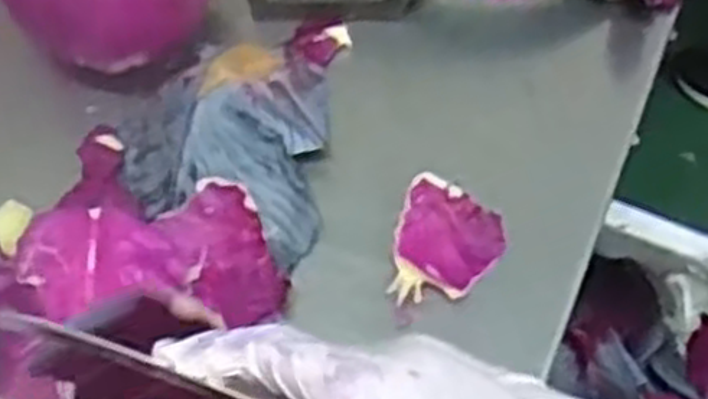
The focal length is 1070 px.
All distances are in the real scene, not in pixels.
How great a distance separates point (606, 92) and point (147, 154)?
0.25 m

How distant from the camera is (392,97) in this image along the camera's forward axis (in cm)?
57.4

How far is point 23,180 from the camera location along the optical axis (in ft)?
1.76

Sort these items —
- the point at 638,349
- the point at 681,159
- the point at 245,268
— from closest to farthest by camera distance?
the point at 245,268, the point at 638,349, the point at 681,159

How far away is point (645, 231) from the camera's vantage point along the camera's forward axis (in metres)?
0.87

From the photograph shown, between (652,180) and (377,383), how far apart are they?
1505 millimetres

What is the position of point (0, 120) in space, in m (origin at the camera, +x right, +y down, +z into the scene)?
(-0.190, -0.043, 0.569)

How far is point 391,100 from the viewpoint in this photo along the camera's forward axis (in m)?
0.57

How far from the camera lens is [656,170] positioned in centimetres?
173.9

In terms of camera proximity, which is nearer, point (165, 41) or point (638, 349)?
point (165, 41)

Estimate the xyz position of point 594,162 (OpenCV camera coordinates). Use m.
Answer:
(0.123, -0.019, 0.553)

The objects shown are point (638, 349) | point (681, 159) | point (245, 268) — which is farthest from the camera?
point (681, 159)

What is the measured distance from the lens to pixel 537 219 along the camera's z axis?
52.6cm

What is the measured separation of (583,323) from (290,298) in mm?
370

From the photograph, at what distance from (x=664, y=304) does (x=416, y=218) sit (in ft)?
1.31

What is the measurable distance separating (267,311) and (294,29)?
0.17 m

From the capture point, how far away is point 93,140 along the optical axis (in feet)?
1.81

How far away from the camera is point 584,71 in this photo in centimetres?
59.4

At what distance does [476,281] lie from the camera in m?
0.51

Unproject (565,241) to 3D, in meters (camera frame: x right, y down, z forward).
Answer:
(0.102, 0.020, 0.519)

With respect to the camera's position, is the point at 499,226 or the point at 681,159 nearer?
the point at 499,226

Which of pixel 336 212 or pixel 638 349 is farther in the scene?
pixel 638 349

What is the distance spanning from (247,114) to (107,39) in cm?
7.9
